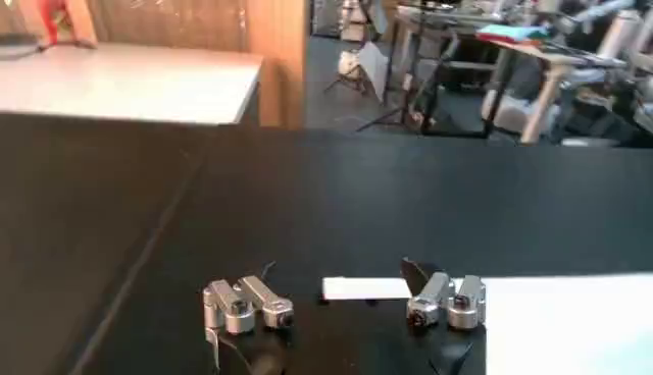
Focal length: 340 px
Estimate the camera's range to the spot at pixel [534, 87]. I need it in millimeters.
The z-distance from the camera to the spot at pixel [534, 87] is 2812 millimetres.
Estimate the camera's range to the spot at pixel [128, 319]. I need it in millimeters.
The z-distance from the camera to the spot at pixel [128, 319] is 279 millimetres.
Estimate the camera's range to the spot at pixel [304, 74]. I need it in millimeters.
The z-distance from the camera to the spot at pixel [304, 74] is 1014 millimetres.
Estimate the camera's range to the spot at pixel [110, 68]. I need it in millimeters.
The z-distance from the camera to the spot at pixel [110, 68] is 873 millimetres.
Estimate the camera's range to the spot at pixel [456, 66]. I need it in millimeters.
The z-distance from the camera to the spot at pixel [456, 66] is 3702 millimetres.
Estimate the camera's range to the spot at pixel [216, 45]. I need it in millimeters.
The z-distance from the camera to the spot at pixel [216, 45] is 1273 millimetres.
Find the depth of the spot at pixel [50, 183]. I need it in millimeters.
From the look of it, the spot at pixel [50, 183] is 431 millimetres from the camera.
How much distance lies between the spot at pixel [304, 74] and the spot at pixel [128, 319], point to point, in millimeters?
Measured point to point, the spot at pixel [304, 74] and the spot at pixel [128, 319] are 868 millimetres apart.
